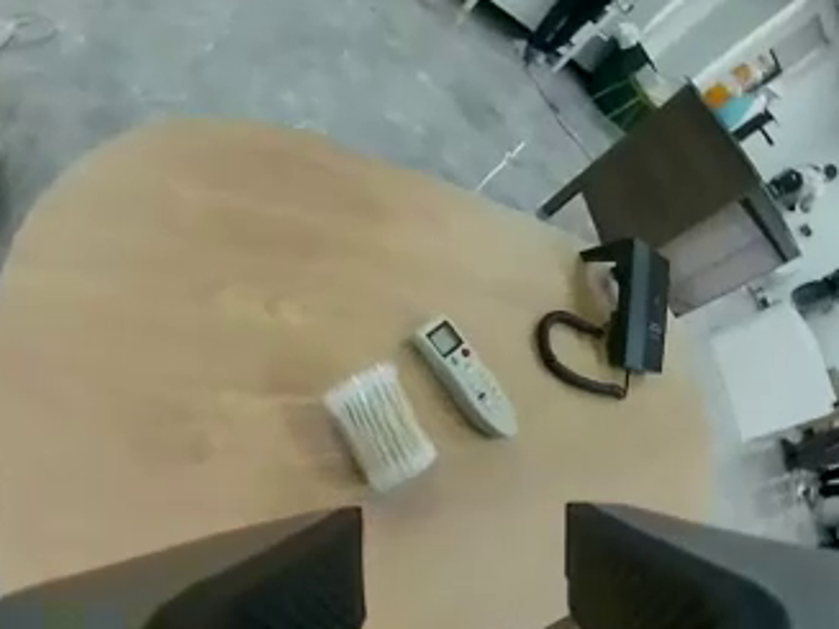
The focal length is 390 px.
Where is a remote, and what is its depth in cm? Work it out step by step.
Location: (465, 376)
Endpoints: (423, 323), (511, 437)
Size in the image = sqrt((511 - 423)^2 + (437 - 323)^2) = 144 px
Physical size ≈ 12.7 cm
Depth = focal length * physical size / size in the image = 390 * 12.7 / 144 = 34.4 cm
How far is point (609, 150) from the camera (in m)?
1.345
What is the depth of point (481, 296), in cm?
41.5
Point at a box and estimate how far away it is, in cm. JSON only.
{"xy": [383, 424], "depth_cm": 24.2}
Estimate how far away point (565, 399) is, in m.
0.430
